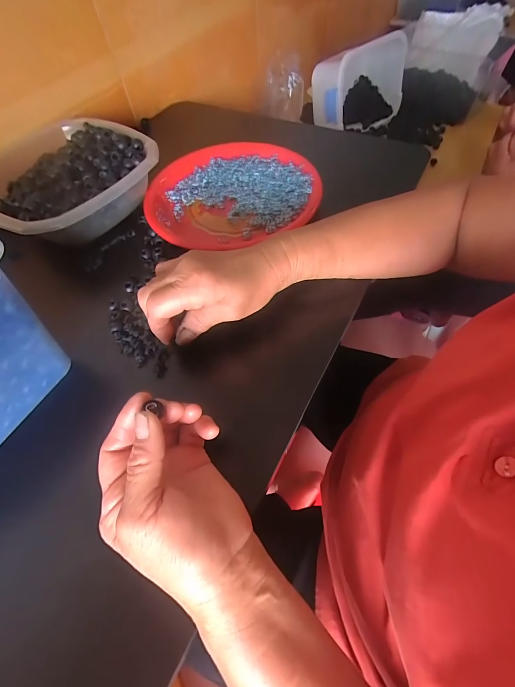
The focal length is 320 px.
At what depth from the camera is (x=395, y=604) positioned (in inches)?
8.06

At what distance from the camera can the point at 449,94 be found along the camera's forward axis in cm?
98.3

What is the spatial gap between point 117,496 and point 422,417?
224 mm

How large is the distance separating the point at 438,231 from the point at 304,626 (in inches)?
13.49

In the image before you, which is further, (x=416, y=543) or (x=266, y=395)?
(x=266, y=395)

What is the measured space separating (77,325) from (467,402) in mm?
508

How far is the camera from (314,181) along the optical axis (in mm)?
416

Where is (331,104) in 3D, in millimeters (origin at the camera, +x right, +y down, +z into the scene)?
(211, -683, 901)

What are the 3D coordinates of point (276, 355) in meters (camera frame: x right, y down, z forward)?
(0.023, 0.014, 0.387)

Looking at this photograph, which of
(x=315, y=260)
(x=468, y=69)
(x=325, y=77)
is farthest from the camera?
(x=468, y=69)

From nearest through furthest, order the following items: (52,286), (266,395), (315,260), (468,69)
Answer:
(315,260) < (266,395) < (52,286) < (468,69)

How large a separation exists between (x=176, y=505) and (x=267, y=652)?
9.5cm

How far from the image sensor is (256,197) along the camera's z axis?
431mm

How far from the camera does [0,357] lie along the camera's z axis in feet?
0.803

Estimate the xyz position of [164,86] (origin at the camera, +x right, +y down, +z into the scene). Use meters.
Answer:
(-0.268, -0.742, 0.911)

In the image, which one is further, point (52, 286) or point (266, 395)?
point (52, 286)

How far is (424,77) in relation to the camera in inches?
38.56

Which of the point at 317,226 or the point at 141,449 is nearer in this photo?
the point at 141,449

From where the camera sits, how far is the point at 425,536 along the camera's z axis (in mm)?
195

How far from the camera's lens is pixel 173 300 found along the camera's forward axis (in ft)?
0.834

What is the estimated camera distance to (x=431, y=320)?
1.169 m

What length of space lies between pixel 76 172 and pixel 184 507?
15.49 inches

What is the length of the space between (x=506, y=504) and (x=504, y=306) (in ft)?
0.503
